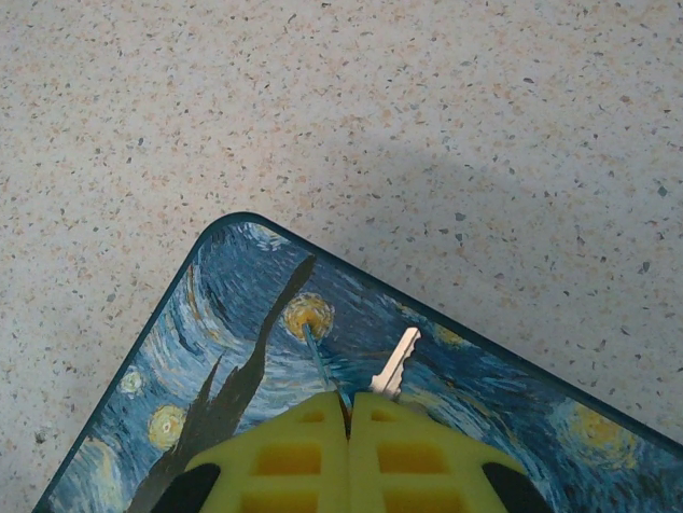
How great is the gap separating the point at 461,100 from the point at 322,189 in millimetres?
75

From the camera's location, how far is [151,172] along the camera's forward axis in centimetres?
21.9

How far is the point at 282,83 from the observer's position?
0.702 ft

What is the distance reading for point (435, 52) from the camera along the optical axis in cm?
20.0

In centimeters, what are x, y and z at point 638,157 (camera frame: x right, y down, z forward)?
(12.1, -4.0, 16.9)

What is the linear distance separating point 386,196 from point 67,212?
172 millimetres

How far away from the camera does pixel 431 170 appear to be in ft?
0.613

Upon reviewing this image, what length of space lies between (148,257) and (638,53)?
0.791 ft

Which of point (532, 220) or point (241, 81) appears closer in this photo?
point (532, 220)

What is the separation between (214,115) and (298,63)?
0.051 metres

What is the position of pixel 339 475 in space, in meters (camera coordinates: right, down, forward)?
(0.000, 0.032, 0.061)

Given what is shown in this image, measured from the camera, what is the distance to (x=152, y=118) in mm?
227

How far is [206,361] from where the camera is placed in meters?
0.113

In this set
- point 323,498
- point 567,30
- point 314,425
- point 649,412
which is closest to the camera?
point 323,498

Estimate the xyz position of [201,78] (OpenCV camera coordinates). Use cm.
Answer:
(-7.5, -9.6, 22.6)

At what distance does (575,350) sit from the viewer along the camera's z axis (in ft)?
0.521

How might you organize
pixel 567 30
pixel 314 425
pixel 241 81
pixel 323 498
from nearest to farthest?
pixel 323 498
pixel 314 425
pixel 567 30
pixel 241 81

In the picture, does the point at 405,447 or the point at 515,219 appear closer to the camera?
the point at 405,447

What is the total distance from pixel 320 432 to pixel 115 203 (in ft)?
0.640

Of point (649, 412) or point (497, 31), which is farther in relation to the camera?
point (497, 31)

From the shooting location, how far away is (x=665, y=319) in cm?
15.5

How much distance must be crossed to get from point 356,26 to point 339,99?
0.041 metres

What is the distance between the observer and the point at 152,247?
0.209 m
